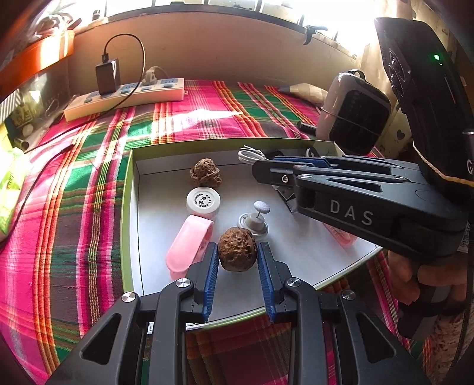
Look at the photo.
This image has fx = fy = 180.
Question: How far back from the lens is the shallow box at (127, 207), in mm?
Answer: approximately 114 millimetres

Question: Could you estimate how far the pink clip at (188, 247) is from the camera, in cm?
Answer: approximately 10.9 centimetres

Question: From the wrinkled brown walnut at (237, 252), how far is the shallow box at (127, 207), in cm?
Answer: approximately 8.3 centimetres

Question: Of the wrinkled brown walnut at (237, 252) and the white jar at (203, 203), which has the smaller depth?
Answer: the wrinkled brown walnut

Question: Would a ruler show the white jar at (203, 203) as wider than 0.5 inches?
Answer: yes

